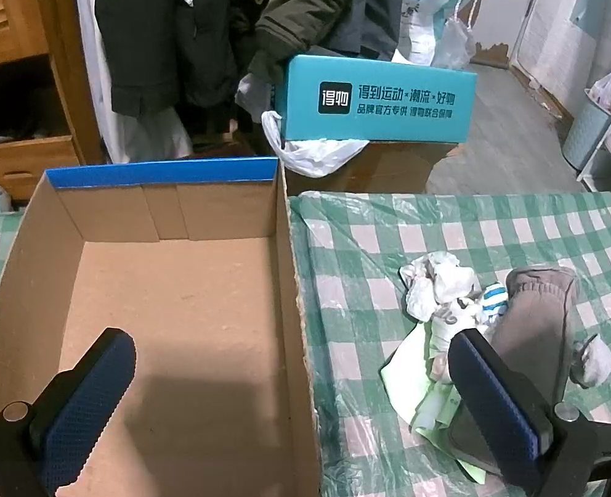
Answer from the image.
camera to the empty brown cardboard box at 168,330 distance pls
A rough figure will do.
33 centimeters
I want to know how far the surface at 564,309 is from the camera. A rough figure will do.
31 centimeters
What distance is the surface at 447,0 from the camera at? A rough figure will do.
49 centimeters
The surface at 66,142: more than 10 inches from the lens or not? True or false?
true
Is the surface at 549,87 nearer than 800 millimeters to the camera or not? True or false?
false
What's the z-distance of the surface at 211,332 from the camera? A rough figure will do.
33 centimeters
